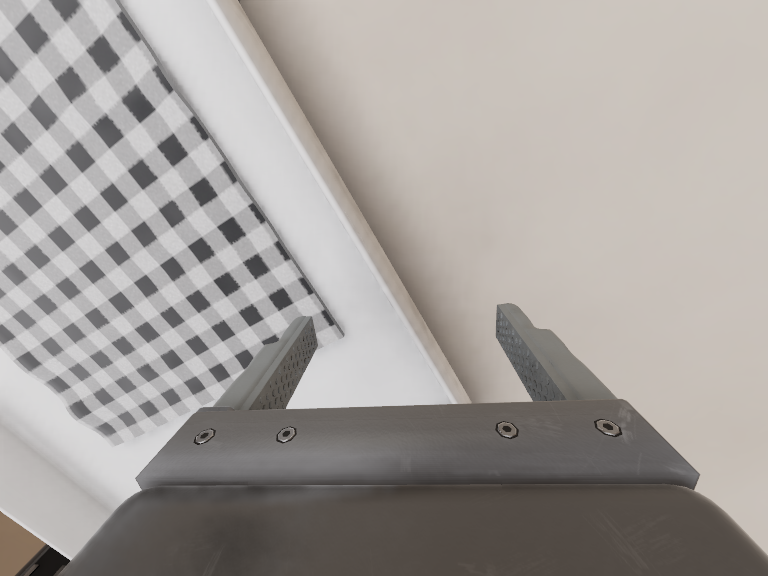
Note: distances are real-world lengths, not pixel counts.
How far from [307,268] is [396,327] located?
7.7cm

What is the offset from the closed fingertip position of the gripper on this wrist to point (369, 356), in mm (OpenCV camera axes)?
(-22, 32, 63)

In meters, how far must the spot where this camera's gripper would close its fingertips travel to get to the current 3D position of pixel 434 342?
0.05

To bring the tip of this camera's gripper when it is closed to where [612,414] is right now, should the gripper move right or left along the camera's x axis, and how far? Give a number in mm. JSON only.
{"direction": "right", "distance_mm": 40}

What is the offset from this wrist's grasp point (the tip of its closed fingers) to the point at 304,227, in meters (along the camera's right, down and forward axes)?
(-0.063, -0.061, 0.030)

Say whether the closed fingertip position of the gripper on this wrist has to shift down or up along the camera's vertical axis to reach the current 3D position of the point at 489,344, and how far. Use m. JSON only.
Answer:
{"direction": "down", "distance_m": 0.022}

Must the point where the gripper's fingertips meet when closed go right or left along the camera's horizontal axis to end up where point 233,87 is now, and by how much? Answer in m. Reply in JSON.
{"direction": "left", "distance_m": 0.097}

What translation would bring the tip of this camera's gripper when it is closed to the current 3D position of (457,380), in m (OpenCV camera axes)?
(0.045, 0.049, 0.056)

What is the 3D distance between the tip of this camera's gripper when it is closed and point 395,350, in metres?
0.07

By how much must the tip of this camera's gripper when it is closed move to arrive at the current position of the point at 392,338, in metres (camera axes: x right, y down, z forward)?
(-0.004, 0.017, 0.056)

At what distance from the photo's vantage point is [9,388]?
0.26 m

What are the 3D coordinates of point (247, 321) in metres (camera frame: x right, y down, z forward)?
(-0.102, 0.025, 0.216)

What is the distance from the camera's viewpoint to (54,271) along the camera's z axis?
21.2 cm

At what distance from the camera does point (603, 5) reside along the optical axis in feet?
0.48

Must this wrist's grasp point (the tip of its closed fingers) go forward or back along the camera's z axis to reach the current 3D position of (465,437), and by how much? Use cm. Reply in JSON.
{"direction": "back", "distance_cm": 9.9}

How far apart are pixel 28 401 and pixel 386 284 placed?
1.190ft

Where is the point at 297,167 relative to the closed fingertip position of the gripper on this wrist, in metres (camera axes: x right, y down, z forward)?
(-0.064, -0.096, 0.017)

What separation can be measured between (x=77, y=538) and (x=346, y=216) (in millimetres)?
416

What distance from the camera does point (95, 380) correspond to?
24.7 cm

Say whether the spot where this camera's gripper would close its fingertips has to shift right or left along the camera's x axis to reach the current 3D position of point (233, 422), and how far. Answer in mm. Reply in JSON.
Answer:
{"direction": "left", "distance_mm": 49}
